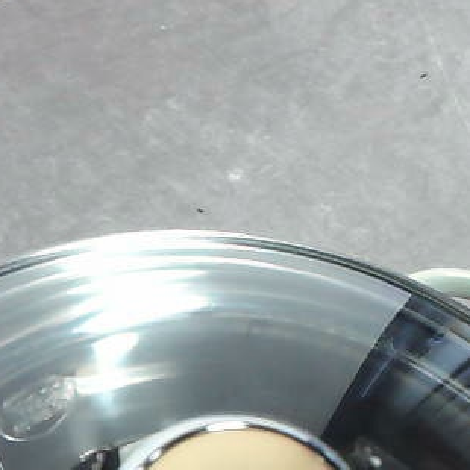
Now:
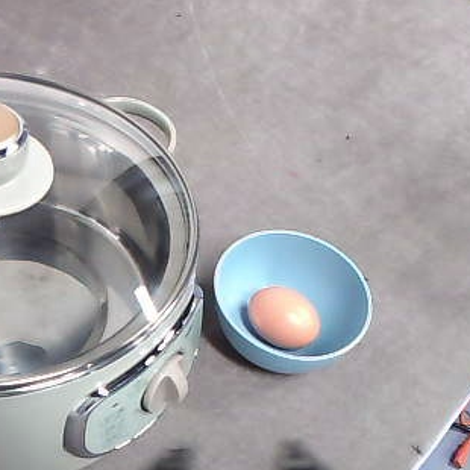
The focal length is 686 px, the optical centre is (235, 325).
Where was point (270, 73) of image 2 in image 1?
out of view
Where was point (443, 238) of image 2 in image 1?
out of view
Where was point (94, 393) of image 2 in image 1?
out of view
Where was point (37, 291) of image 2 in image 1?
out of view
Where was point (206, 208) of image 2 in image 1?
out of view
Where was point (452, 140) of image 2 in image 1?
out of view
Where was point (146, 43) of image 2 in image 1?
[382, 121]
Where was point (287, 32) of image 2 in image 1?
out of view
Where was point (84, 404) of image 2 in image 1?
out of view
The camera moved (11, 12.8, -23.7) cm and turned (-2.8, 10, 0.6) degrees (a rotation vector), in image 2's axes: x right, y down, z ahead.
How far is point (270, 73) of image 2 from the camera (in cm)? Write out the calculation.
In image 1: out of view, so can't triangulate
Depth: about 73.2 cm
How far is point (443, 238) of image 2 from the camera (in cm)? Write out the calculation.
In image 1: out of view, so can't triangulate
Depth: about 63.7 cm
